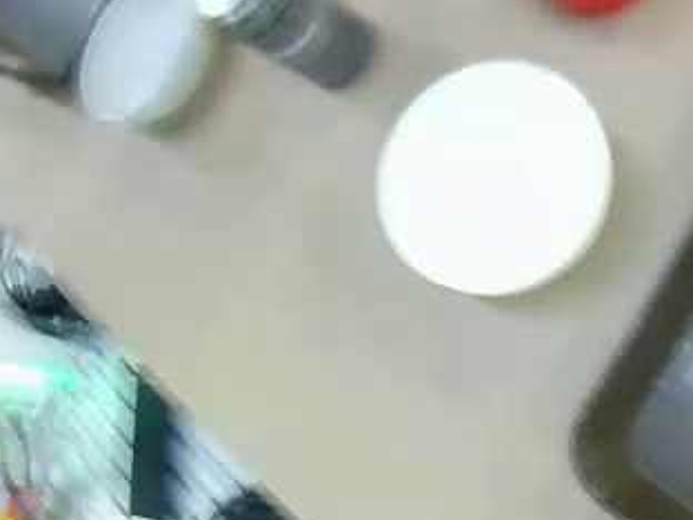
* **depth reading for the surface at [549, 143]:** 365 millimetres
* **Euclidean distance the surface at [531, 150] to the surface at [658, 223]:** 72 millimetres
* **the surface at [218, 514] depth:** 667 millimetres
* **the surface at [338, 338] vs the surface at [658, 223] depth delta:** 93 millimetres
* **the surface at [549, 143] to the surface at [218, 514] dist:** 456 millimetres
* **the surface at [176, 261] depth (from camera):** 555 millimetres
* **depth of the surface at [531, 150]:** 370 millimetres
